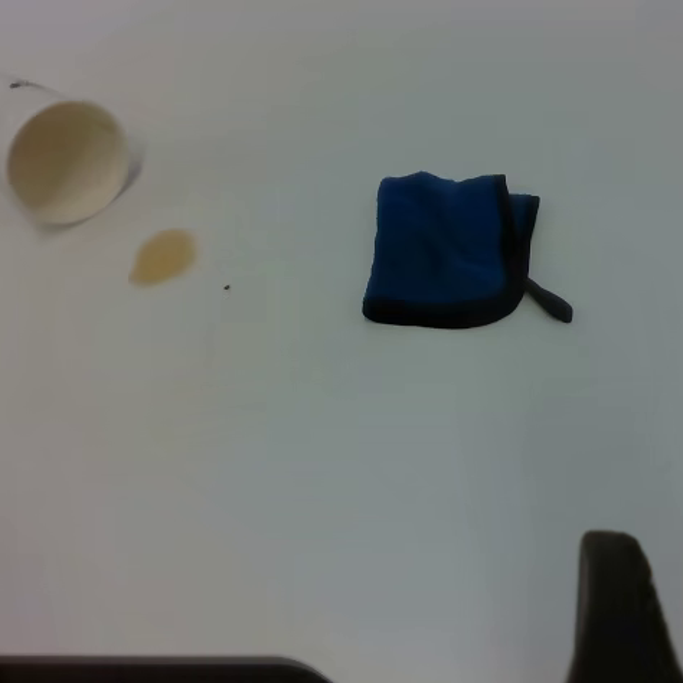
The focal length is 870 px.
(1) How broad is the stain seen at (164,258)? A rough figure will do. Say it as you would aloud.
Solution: forty-six millimetres
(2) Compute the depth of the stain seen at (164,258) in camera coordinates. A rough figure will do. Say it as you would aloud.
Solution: six hundred fifteen millimetres
